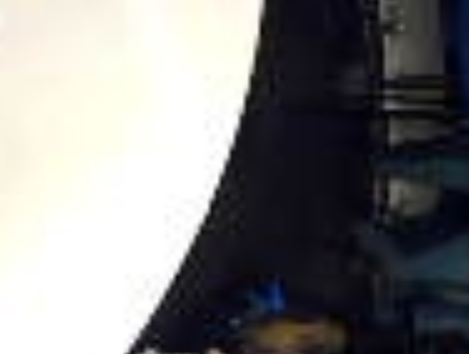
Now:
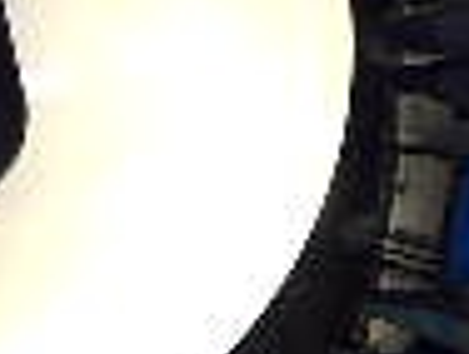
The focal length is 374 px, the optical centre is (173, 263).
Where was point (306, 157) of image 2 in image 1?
out of view
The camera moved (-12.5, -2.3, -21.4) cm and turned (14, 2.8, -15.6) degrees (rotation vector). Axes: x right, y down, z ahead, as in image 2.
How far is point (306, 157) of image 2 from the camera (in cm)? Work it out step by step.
In image 1: out of view, so can't triangulate
Depth by eye ≈ 52.3 cm
